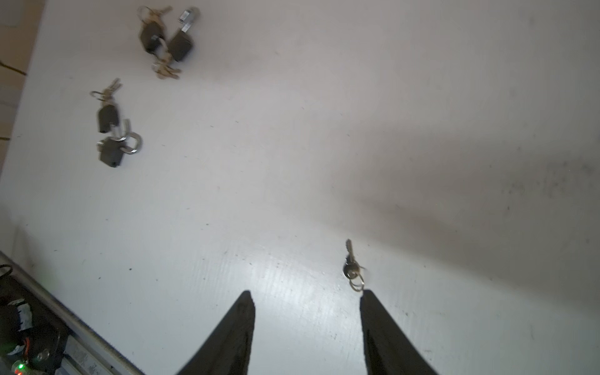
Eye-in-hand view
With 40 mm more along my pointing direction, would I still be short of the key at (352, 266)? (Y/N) Y
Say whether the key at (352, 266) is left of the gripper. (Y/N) N
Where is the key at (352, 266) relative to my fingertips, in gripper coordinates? 41 mm right, 56 mm down, 71 mm forward
